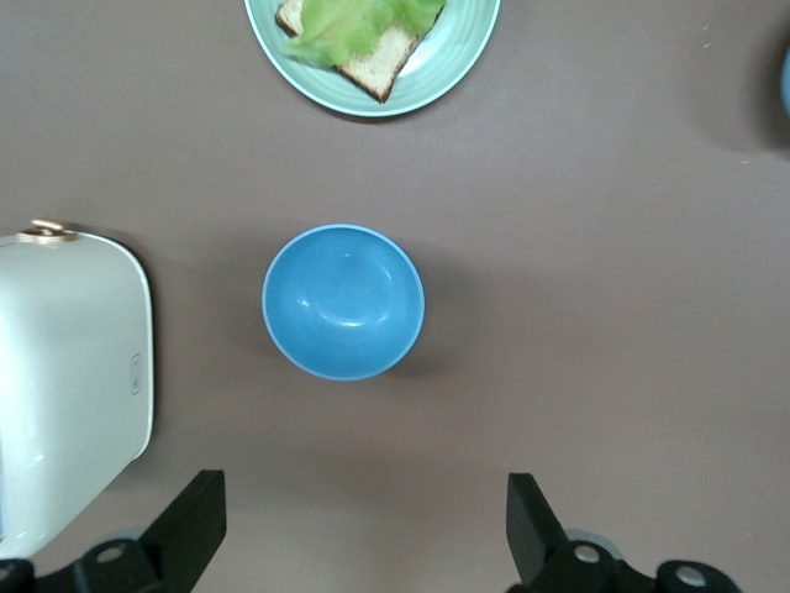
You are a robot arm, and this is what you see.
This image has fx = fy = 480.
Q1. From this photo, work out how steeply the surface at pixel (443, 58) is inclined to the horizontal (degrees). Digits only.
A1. 27

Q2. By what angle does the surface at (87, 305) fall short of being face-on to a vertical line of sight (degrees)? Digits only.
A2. 89

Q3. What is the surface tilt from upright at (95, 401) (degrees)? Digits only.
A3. 0

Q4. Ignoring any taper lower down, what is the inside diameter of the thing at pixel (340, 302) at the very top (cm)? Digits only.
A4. 12.4

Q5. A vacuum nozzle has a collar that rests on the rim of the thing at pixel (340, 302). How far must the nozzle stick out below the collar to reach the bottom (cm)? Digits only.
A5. 4.0

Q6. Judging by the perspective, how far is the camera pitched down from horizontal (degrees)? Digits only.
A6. 76

